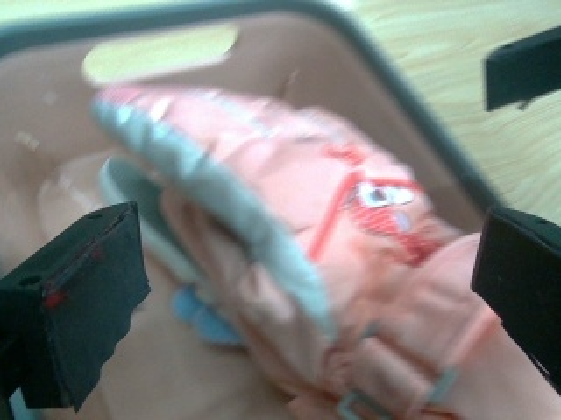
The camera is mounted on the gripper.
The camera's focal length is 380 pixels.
more distant: point [454, 114] or the glove @ [297, 202]: Point [454, 114]
point [344, 317] depth value: 11.2 cm
point [558, 294] depth from viewpoint: 7.0 cm
point [263, 84] camera depth: 25.1 cm
point [397, 156] camera range: 21.1 cm
